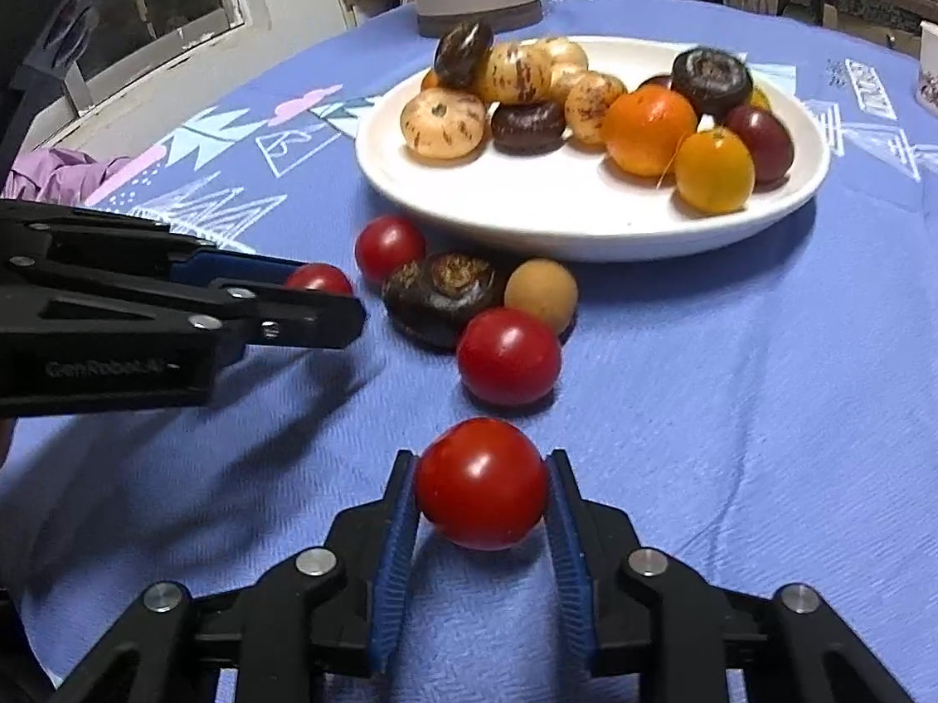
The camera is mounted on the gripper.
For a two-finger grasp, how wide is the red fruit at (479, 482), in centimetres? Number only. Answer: 2.9
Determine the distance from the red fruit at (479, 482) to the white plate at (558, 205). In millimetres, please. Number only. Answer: 162
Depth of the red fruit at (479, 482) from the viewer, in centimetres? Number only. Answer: 10.4
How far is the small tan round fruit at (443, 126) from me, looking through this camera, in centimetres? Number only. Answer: 25.1
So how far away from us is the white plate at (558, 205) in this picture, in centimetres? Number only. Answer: 23.1
